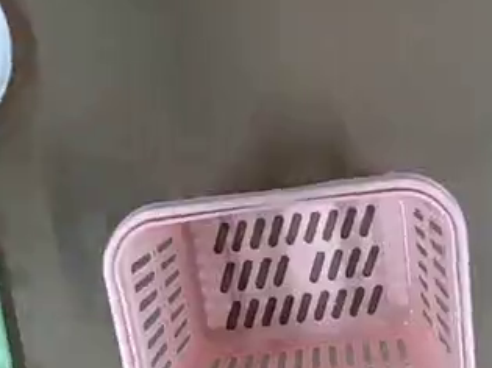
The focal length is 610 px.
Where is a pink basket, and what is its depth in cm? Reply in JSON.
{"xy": [308, 311], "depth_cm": 62.3}
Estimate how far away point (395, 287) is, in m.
0.61
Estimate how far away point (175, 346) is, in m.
0.56
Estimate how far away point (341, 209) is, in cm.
59.9
